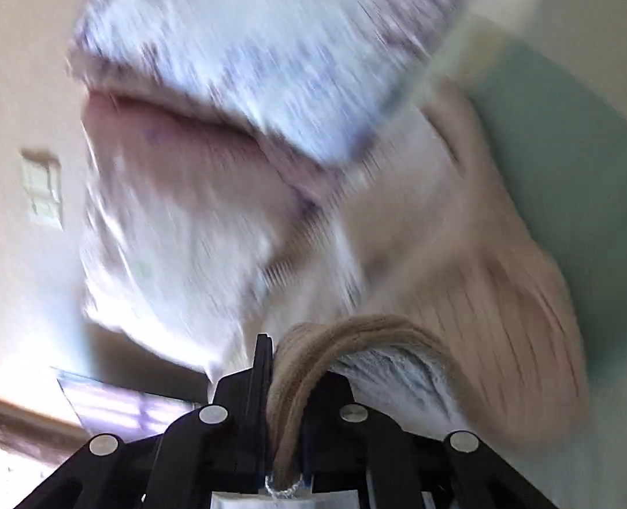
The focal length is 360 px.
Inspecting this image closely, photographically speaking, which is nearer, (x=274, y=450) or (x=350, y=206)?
(x=274, y=450)

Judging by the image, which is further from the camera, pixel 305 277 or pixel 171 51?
pixel 305 277

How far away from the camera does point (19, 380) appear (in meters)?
1.139

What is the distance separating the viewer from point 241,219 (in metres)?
0.427

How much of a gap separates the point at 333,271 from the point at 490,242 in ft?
0.638

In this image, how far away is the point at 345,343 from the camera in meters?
0.099

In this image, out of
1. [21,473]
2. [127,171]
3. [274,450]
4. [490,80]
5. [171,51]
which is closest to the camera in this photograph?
[274,450]

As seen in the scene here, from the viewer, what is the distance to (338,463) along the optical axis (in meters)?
0.070

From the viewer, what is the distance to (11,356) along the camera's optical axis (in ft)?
3.186

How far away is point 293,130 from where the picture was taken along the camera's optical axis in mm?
348

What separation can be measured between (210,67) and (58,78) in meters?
0.291

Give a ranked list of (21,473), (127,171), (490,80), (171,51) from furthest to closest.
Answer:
(21,473), (127,171), (171,51), (490,80)

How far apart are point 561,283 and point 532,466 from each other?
9.0cm

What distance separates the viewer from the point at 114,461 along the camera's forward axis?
0.191 ft

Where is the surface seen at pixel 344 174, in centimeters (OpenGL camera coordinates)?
(3.5, 8.8, -38.6)

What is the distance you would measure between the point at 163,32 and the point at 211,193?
0.196 m

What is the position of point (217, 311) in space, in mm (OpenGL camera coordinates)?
(-146, -88, -527)

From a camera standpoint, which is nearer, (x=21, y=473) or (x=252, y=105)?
(x=252, y=105)

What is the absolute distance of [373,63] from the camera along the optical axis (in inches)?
11.02

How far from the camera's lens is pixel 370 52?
0.271 metres

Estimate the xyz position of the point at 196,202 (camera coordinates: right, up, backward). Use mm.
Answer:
(-137, 62, -402)

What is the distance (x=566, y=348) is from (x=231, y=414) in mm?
150

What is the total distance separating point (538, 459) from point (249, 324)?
1.601ft
